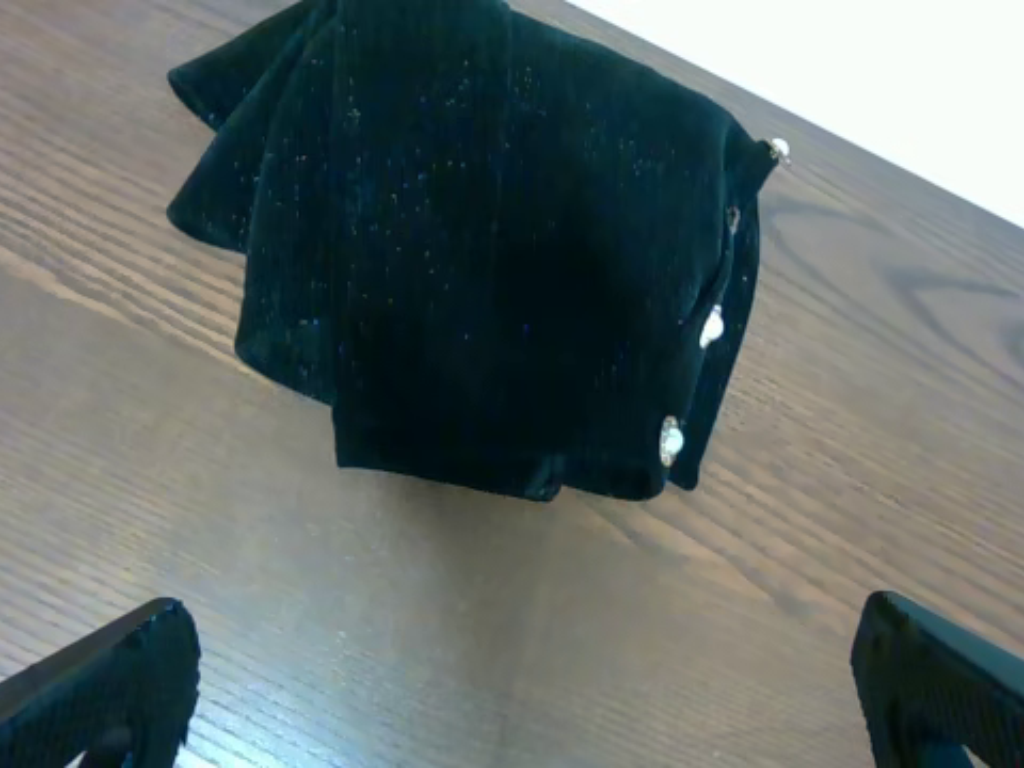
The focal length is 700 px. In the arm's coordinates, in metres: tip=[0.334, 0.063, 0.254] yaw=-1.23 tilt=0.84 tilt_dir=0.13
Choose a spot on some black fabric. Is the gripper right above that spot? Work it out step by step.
Black fabric: pixel (472, 188)
Where the gripper would land: (381, 640)
Gap right in the image ≈ 0.027 m
Gap up in the image ≈ 0.222 m
Image right, in the arm's axes = (cos(yaw), sin(yaw)) = (cos(-1.23), sin(-1.23)) = (0.334, -0.942)
Image up, in the arm's axes = (-sin(yaw), cos(yaw)) = (0.942, 0.334)
Move = gap right · image right + gap up · image up = 0.027 · (0.334, -0.942) + 0.222 · (0.942, 0.334) = (0.218, 0.049) m
New position = tip + move = (0.334, 0.063) + (0.218, 0.049) = (0.552, 0.112) m
Length of the move = √(0.218² + 0.049²) = 0.223 m
Lined up (within 0.02 m)? 0.223 ≥ 0.02, so no
